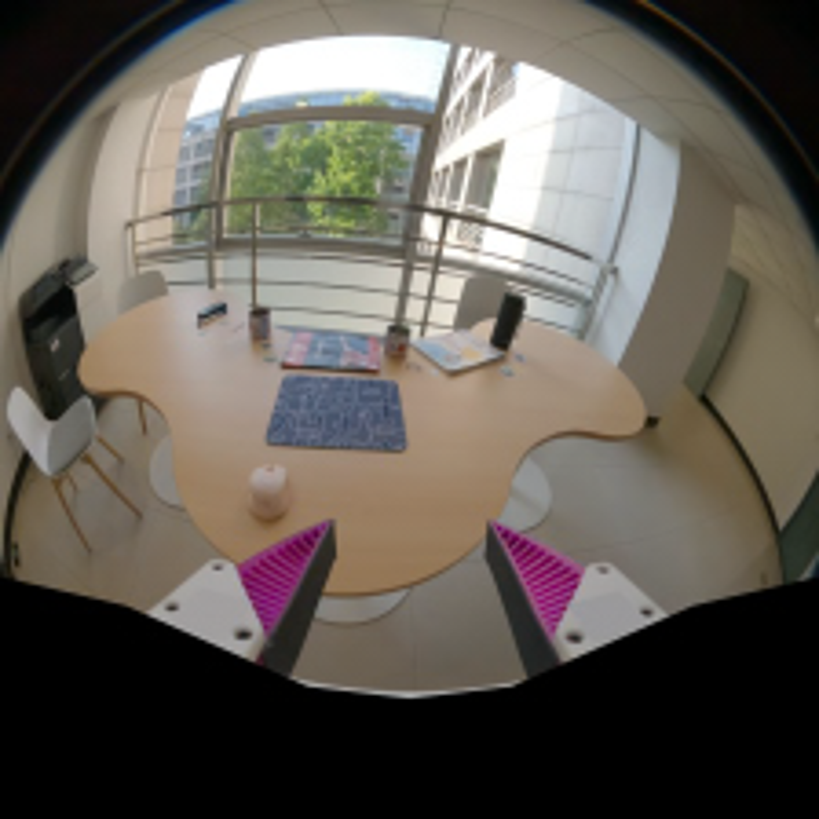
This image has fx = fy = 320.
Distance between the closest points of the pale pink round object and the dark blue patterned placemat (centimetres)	8.3
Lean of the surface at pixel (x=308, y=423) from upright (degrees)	89
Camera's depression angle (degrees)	39
